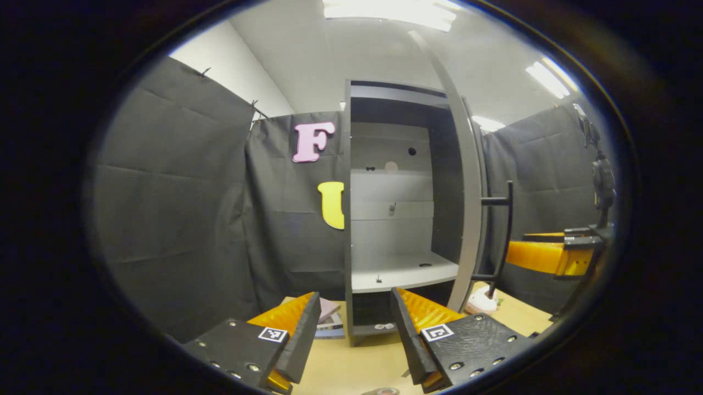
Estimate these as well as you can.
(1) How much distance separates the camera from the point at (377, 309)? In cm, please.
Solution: 55.2 centimetres
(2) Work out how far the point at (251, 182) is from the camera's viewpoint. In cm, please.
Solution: 95.2 centimetres
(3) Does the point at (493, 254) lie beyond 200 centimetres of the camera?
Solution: no
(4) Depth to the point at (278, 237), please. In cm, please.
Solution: 94.5 centimetres
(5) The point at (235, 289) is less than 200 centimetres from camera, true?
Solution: yes
